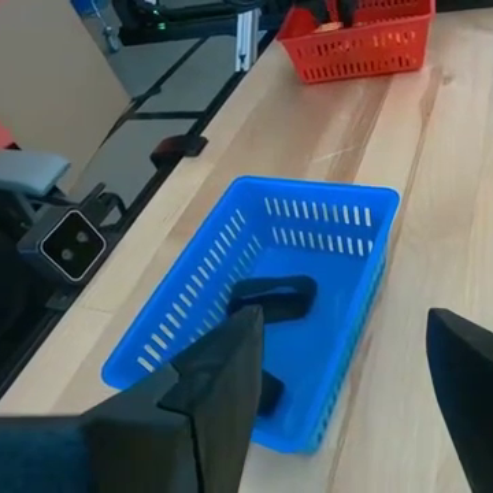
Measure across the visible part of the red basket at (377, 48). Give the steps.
Physical size ~ 13.7 cm
Opposite edges: (285, 47), (428, 32)
Apparent size = sqrt((428 - 285)**2 + (47 - 32)**2) = 144 px
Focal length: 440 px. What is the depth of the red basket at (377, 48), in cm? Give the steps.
Distance from the camera = focal length * physical size / apparent size = 440 * 13.7 / 144 = 41.9 cm
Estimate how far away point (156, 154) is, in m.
0.45
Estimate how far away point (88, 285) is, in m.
0.35
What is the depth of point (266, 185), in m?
0.29
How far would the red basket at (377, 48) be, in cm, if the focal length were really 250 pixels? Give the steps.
Distance from the camera = focal length * physical size / apparent size = 250 * 13.7 / 144 = 23.8 cm
